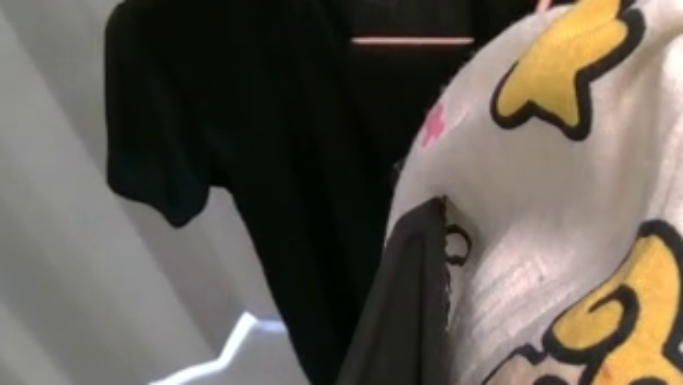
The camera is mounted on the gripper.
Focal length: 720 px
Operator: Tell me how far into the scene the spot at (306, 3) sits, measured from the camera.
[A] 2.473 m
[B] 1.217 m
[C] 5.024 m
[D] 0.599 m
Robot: [D]
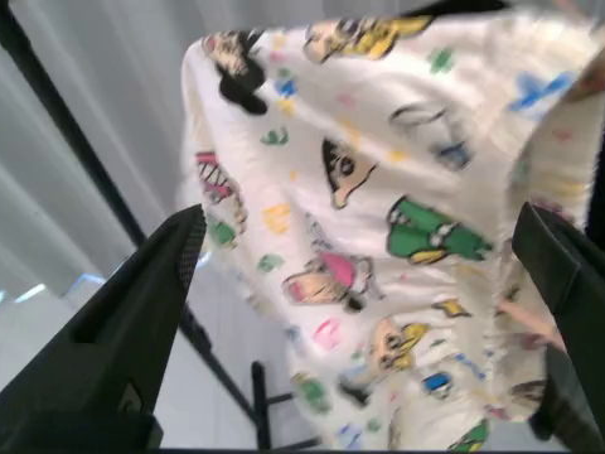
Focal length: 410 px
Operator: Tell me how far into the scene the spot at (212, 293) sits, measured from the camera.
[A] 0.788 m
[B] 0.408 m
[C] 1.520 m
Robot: [C]
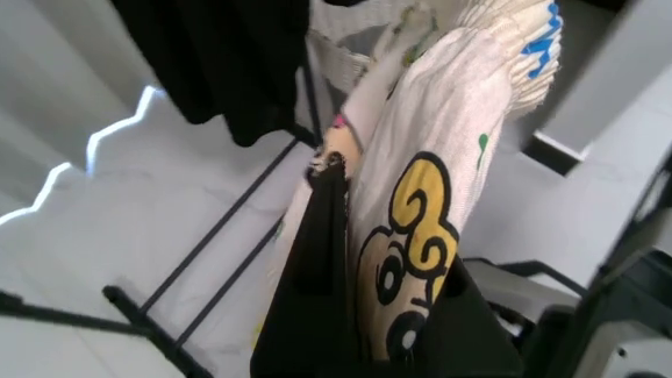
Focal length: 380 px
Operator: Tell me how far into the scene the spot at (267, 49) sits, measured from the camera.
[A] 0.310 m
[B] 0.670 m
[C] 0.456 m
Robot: [B]
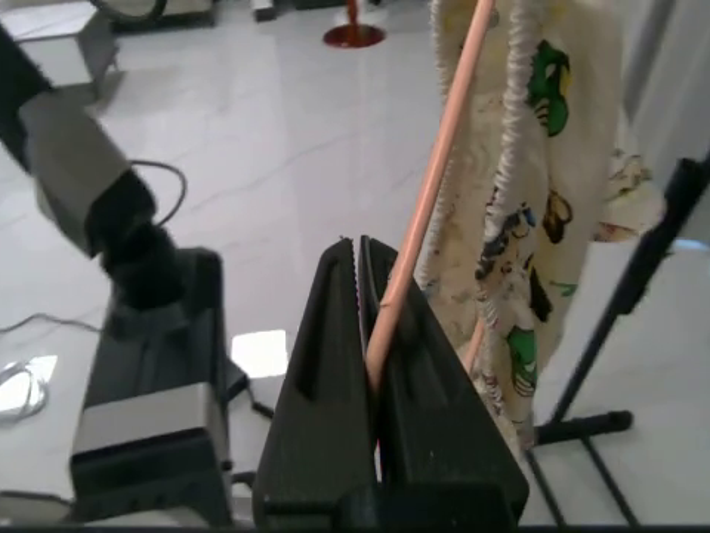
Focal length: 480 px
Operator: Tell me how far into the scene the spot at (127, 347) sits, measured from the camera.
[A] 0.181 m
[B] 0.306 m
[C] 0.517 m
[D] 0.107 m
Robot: [C]
